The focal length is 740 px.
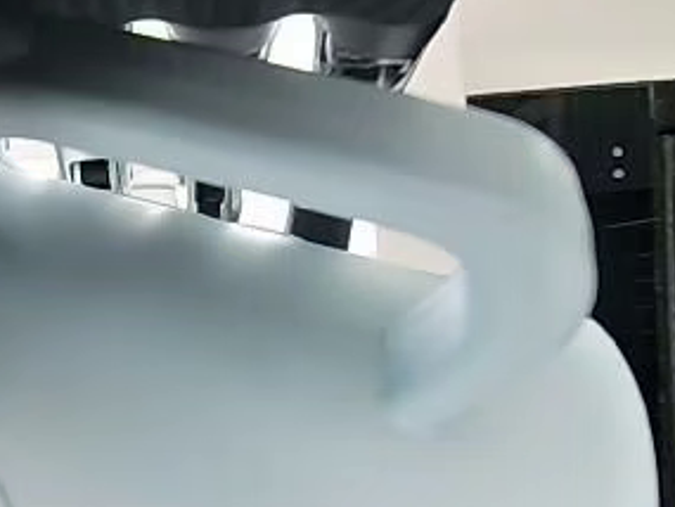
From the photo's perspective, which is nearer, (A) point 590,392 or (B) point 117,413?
(B) point 117,413

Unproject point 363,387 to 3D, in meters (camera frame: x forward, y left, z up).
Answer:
(0.102, -0.003, -0.018)

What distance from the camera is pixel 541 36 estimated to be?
36.7 centimetres

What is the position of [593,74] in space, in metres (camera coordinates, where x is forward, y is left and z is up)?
(0.376, -0.106, 0.076)

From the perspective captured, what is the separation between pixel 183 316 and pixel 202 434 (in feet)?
0.05

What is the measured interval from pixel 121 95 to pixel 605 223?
1.140 ft

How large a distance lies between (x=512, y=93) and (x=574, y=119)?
0.03 m

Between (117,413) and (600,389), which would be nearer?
(117,413)

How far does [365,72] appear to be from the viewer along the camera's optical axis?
0.360ft

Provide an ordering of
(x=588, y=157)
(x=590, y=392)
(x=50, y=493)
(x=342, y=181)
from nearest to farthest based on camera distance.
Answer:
(x=342, y=181) < (x=50, y=493) < (x=590, y=392) < (x=588, y=157)

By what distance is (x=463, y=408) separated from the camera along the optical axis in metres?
0.10

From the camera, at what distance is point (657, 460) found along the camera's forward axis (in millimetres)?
411

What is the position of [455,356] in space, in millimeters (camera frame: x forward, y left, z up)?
(91, -13, -12)

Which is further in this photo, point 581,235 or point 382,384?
point 382,384

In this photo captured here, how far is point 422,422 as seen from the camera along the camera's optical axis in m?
0.10

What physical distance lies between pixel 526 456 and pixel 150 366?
5.2 centimetres

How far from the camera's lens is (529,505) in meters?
0.11

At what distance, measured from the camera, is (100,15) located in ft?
0.24

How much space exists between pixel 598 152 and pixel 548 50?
5.1cm

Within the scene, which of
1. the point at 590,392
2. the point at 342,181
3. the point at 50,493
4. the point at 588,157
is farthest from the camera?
the point at 588,157

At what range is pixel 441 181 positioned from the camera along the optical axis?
6.9cm

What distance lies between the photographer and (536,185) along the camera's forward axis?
2.96 inches

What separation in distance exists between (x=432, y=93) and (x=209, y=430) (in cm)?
25.9
